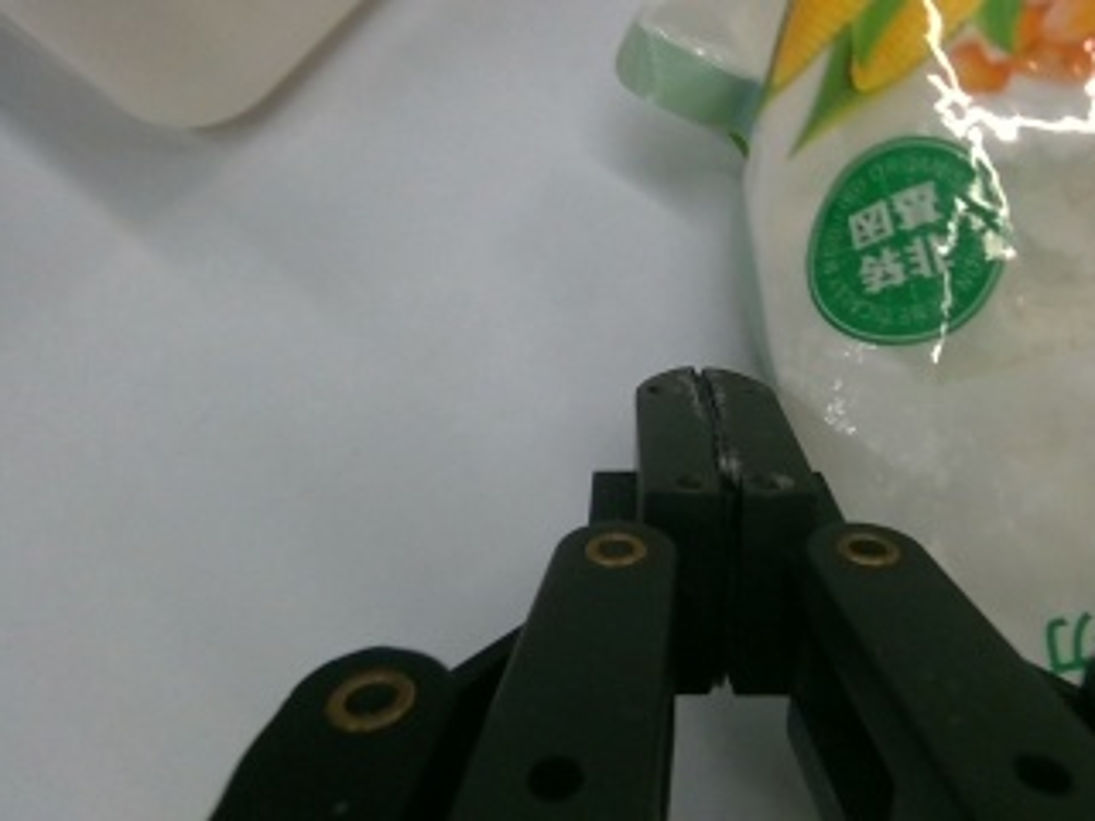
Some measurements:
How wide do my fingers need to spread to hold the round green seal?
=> My estimate is 1.1 inches.
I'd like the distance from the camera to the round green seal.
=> It's about 4.5 inches away.
